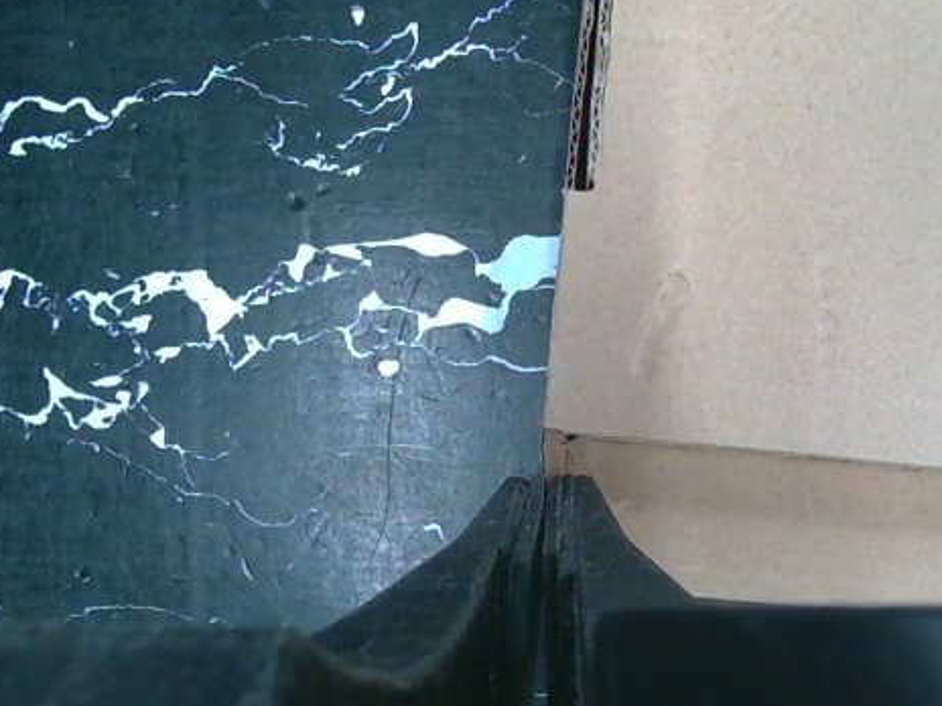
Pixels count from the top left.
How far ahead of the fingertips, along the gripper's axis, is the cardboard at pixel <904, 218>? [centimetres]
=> 2.3 centimetres.
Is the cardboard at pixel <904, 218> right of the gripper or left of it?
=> Right.
